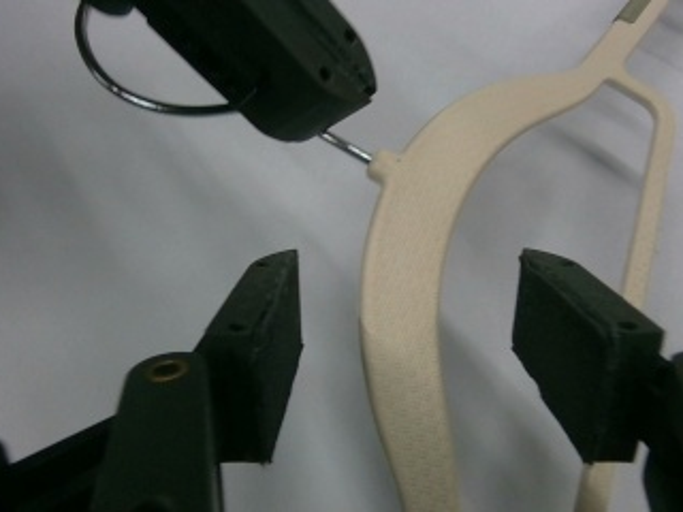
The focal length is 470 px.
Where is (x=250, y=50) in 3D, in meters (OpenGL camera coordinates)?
(-0.017, 0.038, -0.087)

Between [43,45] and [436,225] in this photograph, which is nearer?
[436,225]

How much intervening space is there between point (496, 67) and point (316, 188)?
94 millimetres

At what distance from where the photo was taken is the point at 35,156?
190 mm

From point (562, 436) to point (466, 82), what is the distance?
0.450ft

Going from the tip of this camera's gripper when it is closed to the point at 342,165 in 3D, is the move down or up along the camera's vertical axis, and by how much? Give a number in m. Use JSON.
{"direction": "up", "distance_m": 0.040}

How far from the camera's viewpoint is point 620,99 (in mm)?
172

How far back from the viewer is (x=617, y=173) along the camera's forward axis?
0.15 m

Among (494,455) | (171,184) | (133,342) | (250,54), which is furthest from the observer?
(171,184)

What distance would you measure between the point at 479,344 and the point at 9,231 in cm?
16.6

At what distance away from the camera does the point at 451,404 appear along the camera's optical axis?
0.402ft

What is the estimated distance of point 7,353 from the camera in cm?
14.5

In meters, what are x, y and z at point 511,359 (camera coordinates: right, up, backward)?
(0.047, -0.029, -0.127)

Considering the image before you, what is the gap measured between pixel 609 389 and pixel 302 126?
7.4cm

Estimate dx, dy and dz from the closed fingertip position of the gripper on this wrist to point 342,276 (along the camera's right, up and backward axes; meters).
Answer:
(-0.015, 0.000, -0.034)

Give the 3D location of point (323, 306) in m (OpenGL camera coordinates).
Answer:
(-0.005, -0.015, -0.141)

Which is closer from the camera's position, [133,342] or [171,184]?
[133,342]

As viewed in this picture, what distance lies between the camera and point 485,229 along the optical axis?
14.9cm

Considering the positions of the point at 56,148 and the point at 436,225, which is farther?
the point at 56,148

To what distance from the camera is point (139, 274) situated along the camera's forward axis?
15.5cm

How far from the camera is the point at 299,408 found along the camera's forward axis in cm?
12.6

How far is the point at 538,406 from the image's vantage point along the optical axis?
119 millimetres

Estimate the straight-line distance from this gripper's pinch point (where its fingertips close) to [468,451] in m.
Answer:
0.05

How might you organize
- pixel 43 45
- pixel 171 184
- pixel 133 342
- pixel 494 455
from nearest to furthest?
pixel 494 455 < pixel 133 342 < pixel 171 184 < pixel 43 45

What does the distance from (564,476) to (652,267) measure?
6.9 centimetres

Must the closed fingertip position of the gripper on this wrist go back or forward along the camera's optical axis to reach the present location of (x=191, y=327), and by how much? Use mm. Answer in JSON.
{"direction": "forward", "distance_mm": 31}

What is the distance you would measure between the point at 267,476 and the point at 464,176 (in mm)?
90
